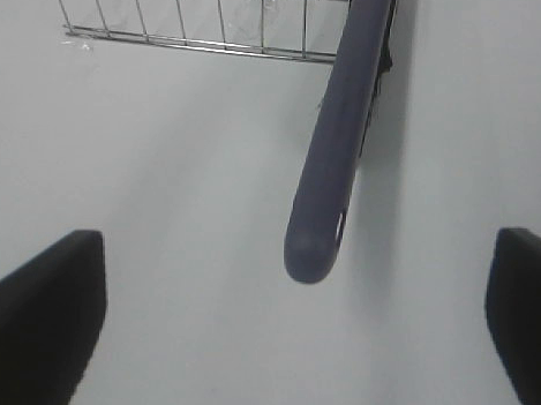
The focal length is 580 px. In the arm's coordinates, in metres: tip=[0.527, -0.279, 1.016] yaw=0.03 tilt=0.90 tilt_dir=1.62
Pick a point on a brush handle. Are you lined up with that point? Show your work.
Brush handle: at (348, 104)
Where the gripper would land if it went straight down: (299, 398)
Error right in the picture ~ 0.030 m
Error up in the picture ~ 0.141 m
Picture right, in the arm's axes = (cos(yaw), sin(yaw)) = (cos(0.03), sin(0.03)) = (1.000, 0.030)
Picture up, in the arm's axes = (-sin(yaw), cos(yaw)) = (-0.030, 1.000)
Move = error right * picture right + error up * picture up = 0.030 * (1.000, 0.030) + 0.141 * (-0.030, 1.000) = (0.026, 0.142) m
New position = tip + move = (0.527, -0.279) + (0.026, 0.142) = (0.553, -0.137) m
Distance to move = sqrt(0.026**2 + 0.142**2) = 0.144 m
Lined up (within 0.02 m)? 0.144 >= 0.02, so no
